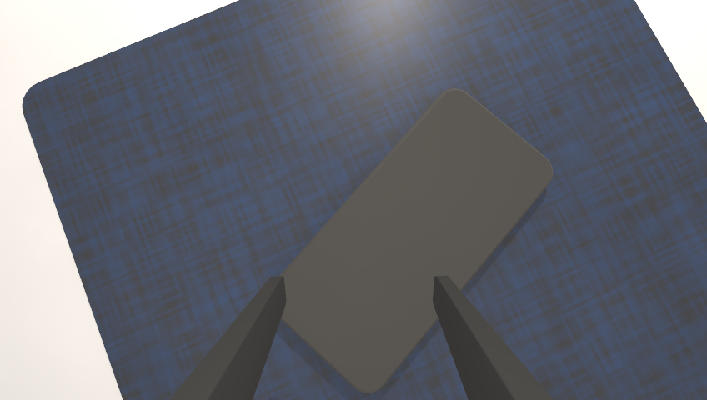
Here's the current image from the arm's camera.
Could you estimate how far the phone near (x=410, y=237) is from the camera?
about 5 in
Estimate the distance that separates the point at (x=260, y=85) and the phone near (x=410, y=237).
about 5 in
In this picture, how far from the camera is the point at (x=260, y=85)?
about 6 in
